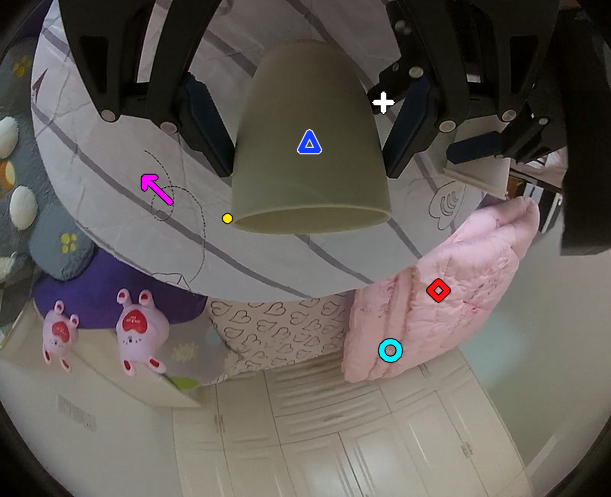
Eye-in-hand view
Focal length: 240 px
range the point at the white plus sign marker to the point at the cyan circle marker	104 cm
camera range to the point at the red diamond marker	69 cm
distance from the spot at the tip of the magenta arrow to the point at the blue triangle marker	14 cm
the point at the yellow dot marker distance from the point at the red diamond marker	74 cm
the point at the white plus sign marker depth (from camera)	10 cm
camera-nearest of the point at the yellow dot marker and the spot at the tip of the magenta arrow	the spot at the tip of the magenta arrow
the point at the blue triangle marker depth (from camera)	8 cm
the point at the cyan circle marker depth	91 cm
